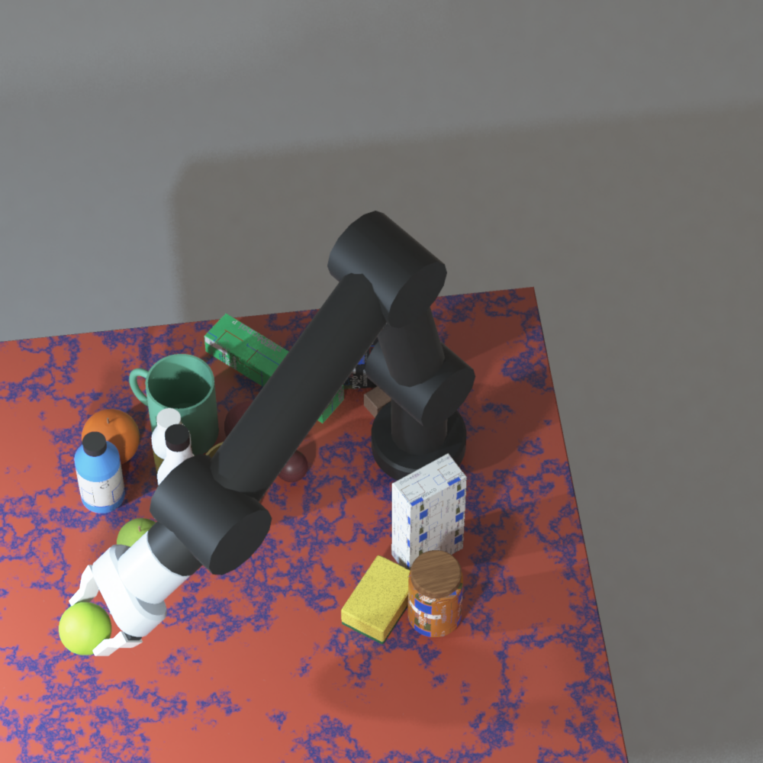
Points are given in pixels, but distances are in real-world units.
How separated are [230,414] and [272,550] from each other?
18.8cm

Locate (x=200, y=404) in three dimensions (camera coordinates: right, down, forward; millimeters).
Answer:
(-230, 29, 3277)

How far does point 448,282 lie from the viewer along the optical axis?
438.3cm

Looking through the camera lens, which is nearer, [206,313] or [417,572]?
[417,572]

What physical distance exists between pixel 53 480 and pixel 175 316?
3.372 feet

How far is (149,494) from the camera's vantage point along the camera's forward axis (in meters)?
3.334

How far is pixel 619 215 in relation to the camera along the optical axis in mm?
4464

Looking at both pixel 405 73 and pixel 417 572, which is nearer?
pixel 417 572

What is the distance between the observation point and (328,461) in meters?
3.363

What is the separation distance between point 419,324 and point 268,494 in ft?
1.304

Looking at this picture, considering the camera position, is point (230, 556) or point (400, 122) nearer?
point (230, 556)

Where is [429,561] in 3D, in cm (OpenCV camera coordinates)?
(5.9, 22.0, 314.8)

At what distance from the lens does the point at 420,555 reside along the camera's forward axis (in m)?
3.155

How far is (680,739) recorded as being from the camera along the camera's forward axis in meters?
3.899

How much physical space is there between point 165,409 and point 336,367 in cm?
37.6

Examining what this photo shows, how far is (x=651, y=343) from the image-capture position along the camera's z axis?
431.1 cm

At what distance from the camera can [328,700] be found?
3167mm
